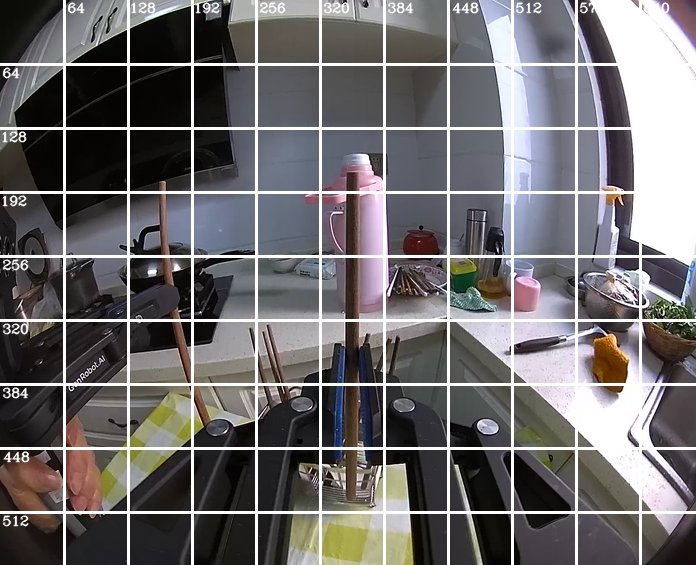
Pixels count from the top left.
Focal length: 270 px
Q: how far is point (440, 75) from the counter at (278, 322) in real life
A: 101.4cm
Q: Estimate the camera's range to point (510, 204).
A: 65.5cm
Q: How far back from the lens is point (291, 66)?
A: 77.9cm
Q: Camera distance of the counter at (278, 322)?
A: 63.8cm
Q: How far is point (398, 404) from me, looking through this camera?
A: 8.0cm
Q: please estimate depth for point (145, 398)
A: 50.3cm
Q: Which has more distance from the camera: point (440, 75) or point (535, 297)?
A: Point (440, 75)
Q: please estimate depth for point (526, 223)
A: 69.9cm
